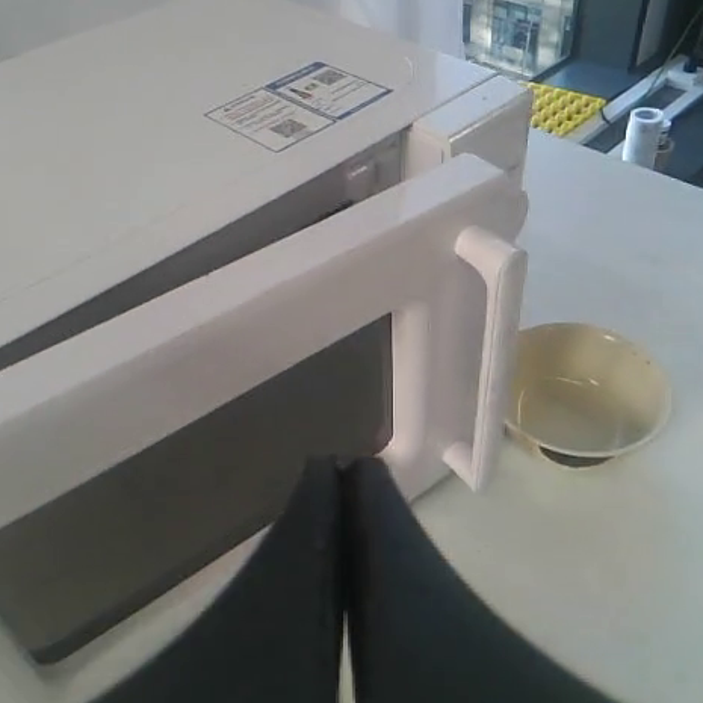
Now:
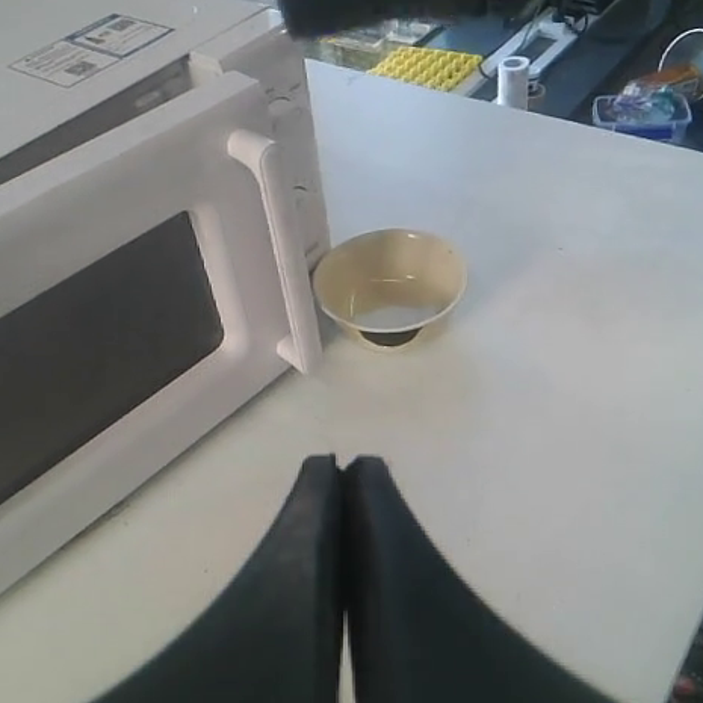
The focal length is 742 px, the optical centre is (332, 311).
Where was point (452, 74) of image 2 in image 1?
[572, 117]
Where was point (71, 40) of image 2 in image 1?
[273, 89]
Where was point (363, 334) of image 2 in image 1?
[543, 451]
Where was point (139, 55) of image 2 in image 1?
[354, 119]
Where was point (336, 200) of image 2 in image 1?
hidden
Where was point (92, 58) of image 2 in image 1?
[301, 116]
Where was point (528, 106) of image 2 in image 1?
[656, 163]
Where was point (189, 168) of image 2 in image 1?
[415, 267]
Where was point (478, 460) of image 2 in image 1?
[678, 630]
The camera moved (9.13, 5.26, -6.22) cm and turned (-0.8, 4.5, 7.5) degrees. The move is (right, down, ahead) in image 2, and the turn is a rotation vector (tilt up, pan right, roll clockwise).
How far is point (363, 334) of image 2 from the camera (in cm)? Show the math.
Same point in image 1: (543, 451)
Lens distortion: small
With the camera's turn undone = (543, 451) rotated by (0.8, -4.5, -7.5) degrees = (496, 413)
Shift in x = 496 - 363 = 133 px
Pixels from centre = 496 - 332 = 164 px
Depth = (focal length * move right - pixels from centre * move ahead) / shift = (742 * 9.13 - 164 * (-6.22)) / 133 = (6774.46 - (-1020.08)) / 133 = 7794.54 / 133 = 58.6 cm
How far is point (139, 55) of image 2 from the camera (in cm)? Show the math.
Same point in image 1: (354, 119)
Lens distortion: small
With the camera's turn undone = (354, 119) rotated by (0.8, -4.5, -7.5) degrees = (270, 110)
Shift in x = 270 - 139 = 131 px
Pixels from centre = 270 - 332 = -62 px
Depth = (focal length * move right - pixels from centre * move ahead) / shift = (742 * 9.13 - (-62) * (-6.22)) / 131 = (6774.46 - 385.64) / 131 = 6388.82 / 131 = 48.8 cm
